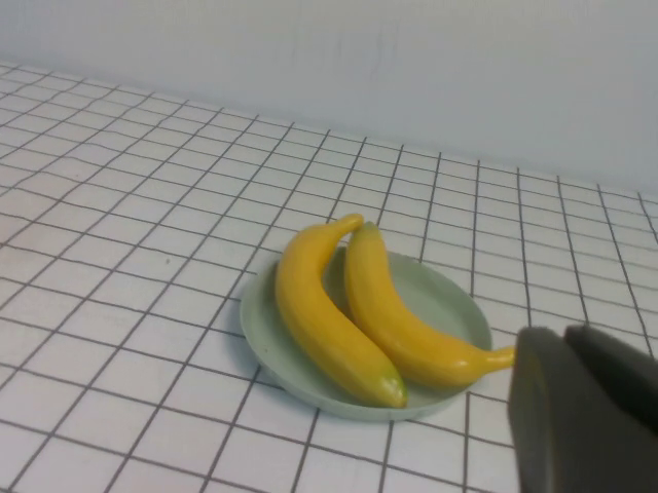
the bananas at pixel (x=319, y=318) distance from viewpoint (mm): 422
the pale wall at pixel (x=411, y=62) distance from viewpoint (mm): 716
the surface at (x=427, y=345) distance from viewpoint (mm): 410
